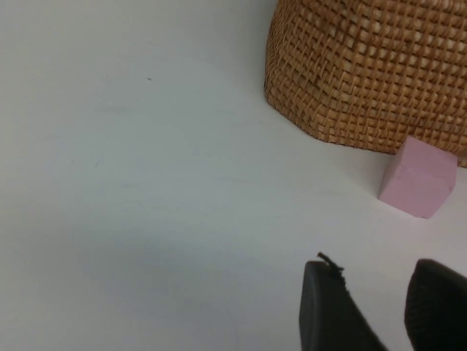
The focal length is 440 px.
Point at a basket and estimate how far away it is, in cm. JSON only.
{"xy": [388, 71], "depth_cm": 29.0}
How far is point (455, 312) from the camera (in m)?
0.097
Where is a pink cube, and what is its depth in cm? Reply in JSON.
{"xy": [421, 172], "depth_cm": 27.5}
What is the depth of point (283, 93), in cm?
33.5
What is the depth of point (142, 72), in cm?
35.7
